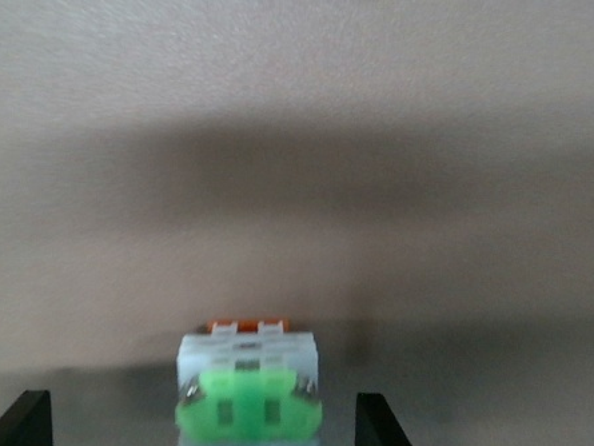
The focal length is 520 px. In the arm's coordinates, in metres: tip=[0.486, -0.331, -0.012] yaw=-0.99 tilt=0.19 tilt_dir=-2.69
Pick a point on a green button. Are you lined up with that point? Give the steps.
Green button: pixel (250, 410)
Going straight down, the gripper lands at: (205, 404)
Gap right in the picture ≈ 0.015 m
Gap up in the picture ≈ 0.020 m
Picture right, in the arm's axes = (cos(yaw), sin(yaw)) = (cos(-0.99), sin(-0.99)) = (0.549, -0.836)
Picture up, in the arm's axes = (-sin(yaw), cos(yaw)) = (0.836, 0.549)
Move = gap right × picture right + gap up × picture up = 0.015 × (0.549, -0.836) + 0.020 × (0.836, 0.549) = (0.025, -0.002) m
Goal = tip + move = (0.486, -0.331) + (0.025, -0.002) = (0.511, -0.333) m
Distance to move = √(0.025² + (-0.002)²) = 0.025 m
Lined up (within 0.02 m)? 0.025 ≥ 0.02, so no
